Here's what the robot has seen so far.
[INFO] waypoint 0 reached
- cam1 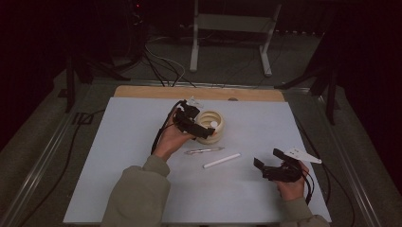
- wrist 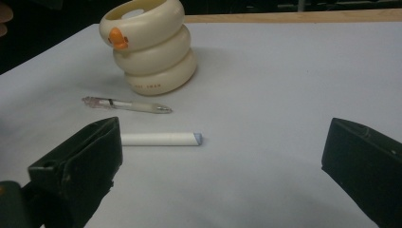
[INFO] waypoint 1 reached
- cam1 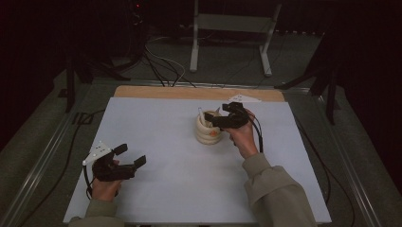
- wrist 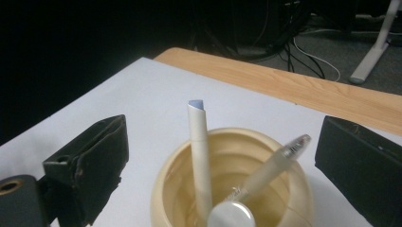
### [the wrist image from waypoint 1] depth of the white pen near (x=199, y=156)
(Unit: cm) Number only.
15

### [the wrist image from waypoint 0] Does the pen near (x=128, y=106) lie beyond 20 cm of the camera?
yep

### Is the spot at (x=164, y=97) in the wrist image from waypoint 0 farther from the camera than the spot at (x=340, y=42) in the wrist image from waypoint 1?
nope

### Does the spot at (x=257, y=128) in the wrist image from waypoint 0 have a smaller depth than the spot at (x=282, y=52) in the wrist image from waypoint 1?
yep

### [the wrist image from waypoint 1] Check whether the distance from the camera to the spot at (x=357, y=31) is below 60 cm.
nope

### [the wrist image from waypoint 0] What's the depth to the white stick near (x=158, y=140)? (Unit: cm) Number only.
21

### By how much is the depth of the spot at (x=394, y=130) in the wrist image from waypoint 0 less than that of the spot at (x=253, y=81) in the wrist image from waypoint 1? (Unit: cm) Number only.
22

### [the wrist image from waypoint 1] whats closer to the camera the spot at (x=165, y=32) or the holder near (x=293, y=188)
holder near (x=293, y=188)

